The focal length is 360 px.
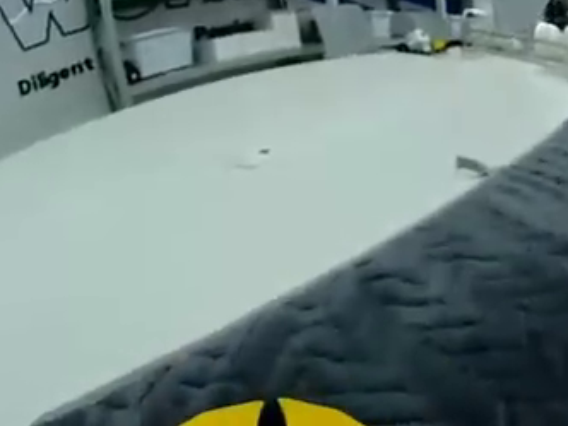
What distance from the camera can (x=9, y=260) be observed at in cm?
23.7

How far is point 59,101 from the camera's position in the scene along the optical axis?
1.99 metres

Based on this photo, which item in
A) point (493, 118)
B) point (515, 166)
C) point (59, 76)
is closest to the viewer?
point (515, 166)

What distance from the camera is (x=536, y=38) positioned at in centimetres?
83.3

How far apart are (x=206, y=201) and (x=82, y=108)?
2.34 meters

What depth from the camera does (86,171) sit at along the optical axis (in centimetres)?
40.0

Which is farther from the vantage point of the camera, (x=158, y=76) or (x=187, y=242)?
(x=158, y=76)

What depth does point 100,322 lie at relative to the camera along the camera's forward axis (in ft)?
0.55

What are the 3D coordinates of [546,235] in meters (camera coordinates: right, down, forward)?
(0.160, 0.010, 0.179)

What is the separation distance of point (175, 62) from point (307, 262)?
2.22 m

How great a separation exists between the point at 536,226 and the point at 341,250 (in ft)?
0.42

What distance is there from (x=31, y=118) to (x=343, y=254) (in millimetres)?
2473

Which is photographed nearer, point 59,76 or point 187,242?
point 187,242

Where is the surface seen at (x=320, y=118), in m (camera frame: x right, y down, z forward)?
(0.046, -0.117, 0.439)

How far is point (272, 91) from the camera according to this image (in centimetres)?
65.0

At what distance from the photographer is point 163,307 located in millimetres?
174

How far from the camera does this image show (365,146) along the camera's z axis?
1.110ft

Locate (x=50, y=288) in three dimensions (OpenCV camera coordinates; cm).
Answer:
(-15.2, 4.6, 19.8)

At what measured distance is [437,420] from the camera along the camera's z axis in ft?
0.31

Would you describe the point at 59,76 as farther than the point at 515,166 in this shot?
Yes

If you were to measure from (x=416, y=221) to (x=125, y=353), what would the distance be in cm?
17.9

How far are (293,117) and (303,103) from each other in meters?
0.09

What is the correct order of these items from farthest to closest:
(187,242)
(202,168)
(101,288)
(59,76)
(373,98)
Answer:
(59,76) > (373,98) > (202,168) > (187,242) > (101,288)
